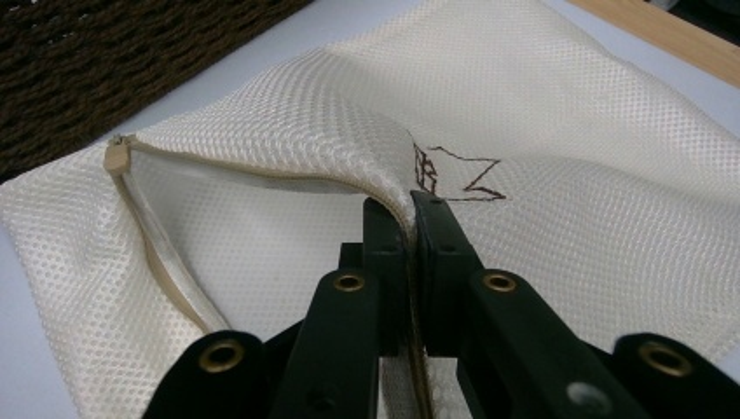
Operator: 10 centimetres: is the spot at pixel (x=456, y=100) farther than that from the camera?
Robot: Yes
Operator: Would you say the spot at pixel (x=606, y=91) is behind the spot at pixel (x=147, y=266), depth-wise, from the camera's view?
Robot: Yes
Operator: How far is the spot at pixel (x=348, y=35) from me, looking through this camera (cm)? Write numbers in words.
Robot: Twenty-nine centimetres
Operator: How far away does the spot at pixel (x=739, y=149) sit from the point where this was shot (cm)? Write numbers in words.
Robot: Twenty-three centimetres
Operator: How much is the distance from the spot at pixel (x=456, y=100) to the spot at pixel (x=348, y=35) (cm)? Write numbers in words.
Robot: Ten centimetres
Operator: If you stretched a string from the spot at pixel (x=196, y=95) straight to the spot at pixel (x=147, y=266), how long would it be (cm)? Write numbers in words.
Robot: Thirteen centimetres
Operator: I want to know how far the spot at pixel (x=606, y=91) is from the spot at pixel (x=739, y=149). Use cm. Write numbers in words.
Robot: Eight centimetres
Operator: How far back from the lens is the spot at pixel (x=726, y=198) (cm)? Write numbers in words.
Robot: Twenty-three centimetres
